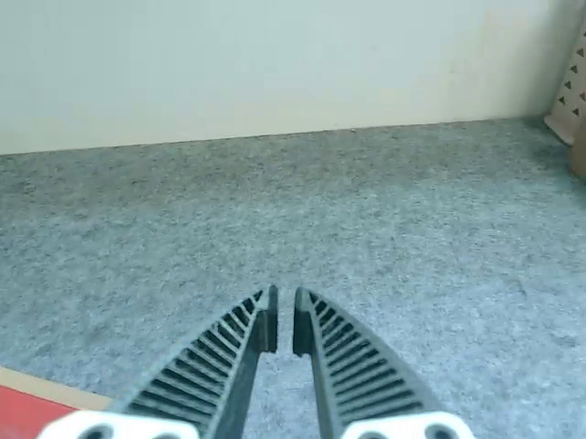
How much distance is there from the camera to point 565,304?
0.266m

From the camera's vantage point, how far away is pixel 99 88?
15.62 inches

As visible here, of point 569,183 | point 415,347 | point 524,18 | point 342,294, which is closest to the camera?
point 415,347

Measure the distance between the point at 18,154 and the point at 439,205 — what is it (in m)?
0.422

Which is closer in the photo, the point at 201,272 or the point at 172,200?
the point at 201,272

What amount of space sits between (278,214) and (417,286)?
0.416 ft

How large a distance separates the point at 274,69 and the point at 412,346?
0.930 feet

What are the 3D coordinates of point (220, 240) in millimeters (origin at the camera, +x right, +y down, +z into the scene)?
(-65, 16, 323)

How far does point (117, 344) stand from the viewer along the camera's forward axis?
0.256 m

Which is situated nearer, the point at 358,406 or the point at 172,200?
the point at 358,406

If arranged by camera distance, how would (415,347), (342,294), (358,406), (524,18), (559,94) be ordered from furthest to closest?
(559,94) > (524,18) > (342,294) > (415,347) > (358,406)

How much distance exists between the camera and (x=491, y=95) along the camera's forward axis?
0.434 metres

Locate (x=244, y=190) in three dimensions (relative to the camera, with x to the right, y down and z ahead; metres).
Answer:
(-0.053, -0.026, 0.370)

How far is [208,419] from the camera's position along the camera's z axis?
0.261ft

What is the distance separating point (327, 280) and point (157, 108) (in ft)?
0.839

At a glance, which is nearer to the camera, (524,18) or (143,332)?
(143,332)

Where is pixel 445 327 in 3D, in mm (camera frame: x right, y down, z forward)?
(88, 67, 257)

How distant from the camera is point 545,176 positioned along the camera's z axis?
0.367 metres

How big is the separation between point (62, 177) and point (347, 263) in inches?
11.25

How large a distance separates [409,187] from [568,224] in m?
0.123

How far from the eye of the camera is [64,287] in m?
0.292

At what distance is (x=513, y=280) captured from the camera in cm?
28.2

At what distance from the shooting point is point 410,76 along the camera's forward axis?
0.414m
